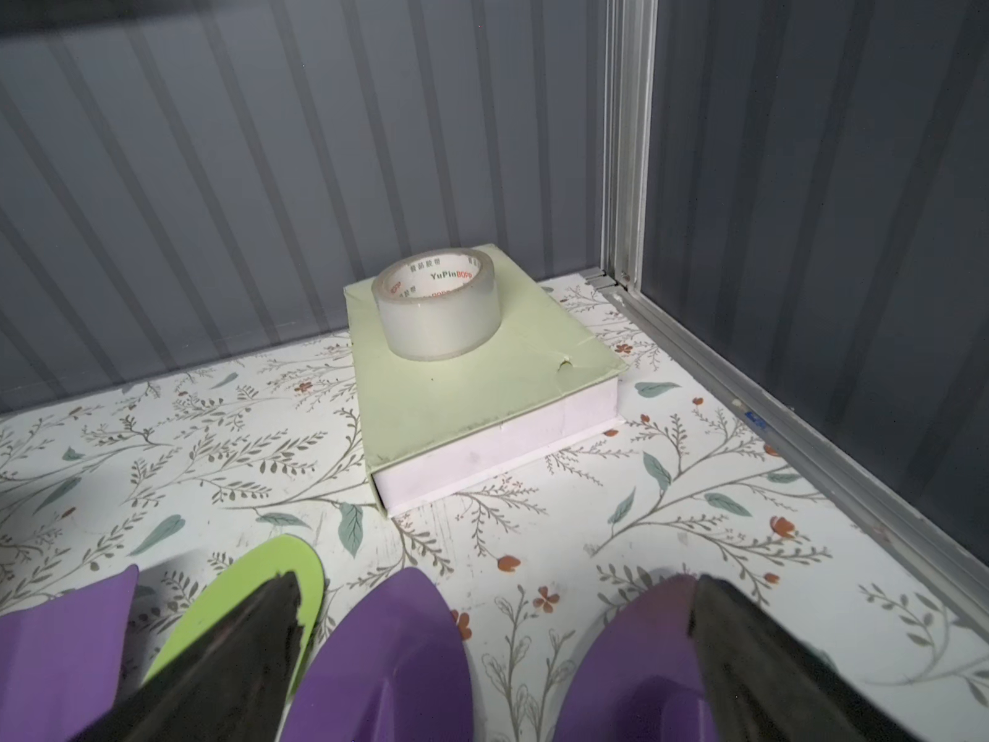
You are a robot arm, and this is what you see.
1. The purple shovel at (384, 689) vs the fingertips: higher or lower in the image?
Lower.
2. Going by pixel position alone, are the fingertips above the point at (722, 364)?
No.
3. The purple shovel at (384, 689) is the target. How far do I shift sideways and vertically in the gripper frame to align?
Left by 47 millimeters, down by 94 millimeters.
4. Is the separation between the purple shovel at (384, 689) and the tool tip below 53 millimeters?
No.
